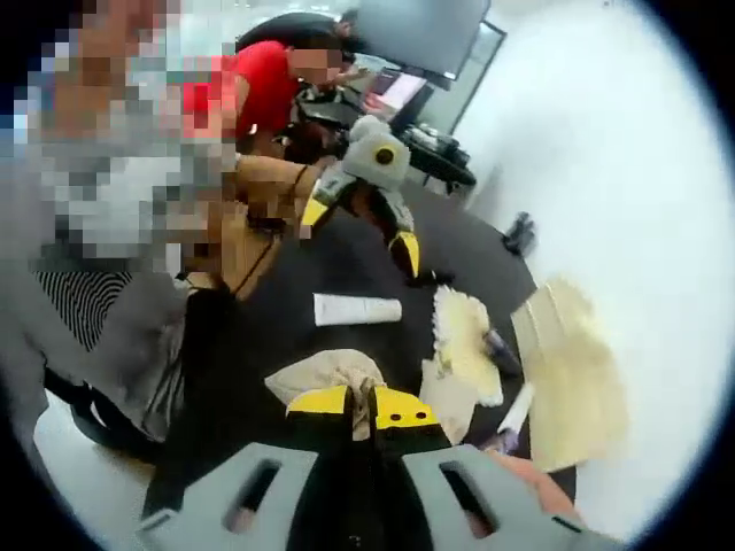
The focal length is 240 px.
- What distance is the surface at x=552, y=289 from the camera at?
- Approx. 0.370 metres
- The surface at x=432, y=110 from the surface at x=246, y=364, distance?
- Approx. 2.673 metres
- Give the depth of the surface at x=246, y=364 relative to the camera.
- Approx. 0.225 metres
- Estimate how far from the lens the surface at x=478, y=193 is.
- Approx. 1.272 metres
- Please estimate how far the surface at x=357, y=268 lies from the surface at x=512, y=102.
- Approx. 1.603 metres
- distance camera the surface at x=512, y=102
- Approx. 1.049 metres
